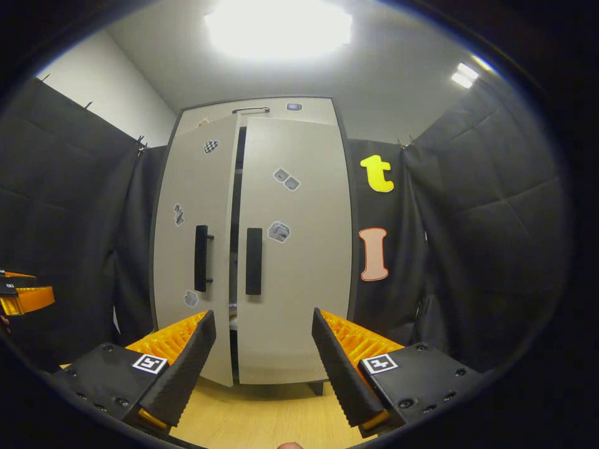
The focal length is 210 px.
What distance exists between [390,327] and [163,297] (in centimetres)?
119.2

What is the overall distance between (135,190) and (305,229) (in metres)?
1.052

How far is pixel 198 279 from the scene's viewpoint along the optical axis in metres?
0.401

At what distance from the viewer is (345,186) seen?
1.546 feet

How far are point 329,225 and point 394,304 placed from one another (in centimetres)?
92.3

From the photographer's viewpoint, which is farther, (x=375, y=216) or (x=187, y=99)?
(x=187, y=99)

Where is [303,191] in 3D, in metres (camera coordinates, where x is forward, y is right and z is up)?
(0.465, 0.011, 0.089)

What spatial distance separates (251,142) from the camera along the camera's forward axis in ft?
1.593

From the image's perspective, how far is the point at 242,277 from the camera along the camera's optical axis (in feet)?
1.377

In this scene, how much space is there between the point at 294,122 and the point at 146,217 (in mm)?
931

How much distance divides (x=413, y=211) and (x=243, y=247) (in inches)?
41.56

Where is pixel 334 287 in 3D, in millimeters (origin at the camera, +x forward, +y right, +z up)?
(428, 82, -159)

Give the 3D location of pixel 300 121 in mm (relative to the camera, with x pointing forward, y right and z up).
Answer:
(510, 15, 336)

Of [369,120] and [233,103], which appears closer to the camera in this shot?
[233,103]

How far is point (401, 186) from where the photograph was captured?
1.150m

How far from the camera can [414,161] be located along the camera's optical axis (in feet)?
3.413

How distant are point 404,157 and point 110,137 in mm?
1844

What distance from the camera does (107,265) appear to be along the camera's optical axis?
64.9 centimetres

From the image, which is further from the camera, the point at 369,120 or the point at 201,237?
the point at 369,120

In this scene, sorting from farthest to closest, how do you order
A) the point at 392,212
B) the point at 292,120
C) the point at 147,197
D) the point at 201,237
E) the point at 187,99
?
the point at 187,99 → the point at 392,212 → the point at 147,197 → the point at 292,120 → the point at 201,237

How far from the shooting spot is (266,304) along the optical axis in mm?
414

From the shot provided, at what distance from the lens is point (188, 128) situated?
1.660ft

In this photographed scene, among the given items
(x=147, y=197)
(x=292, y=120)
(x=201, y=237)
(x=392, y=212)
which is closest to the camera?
(x=201, y=237)
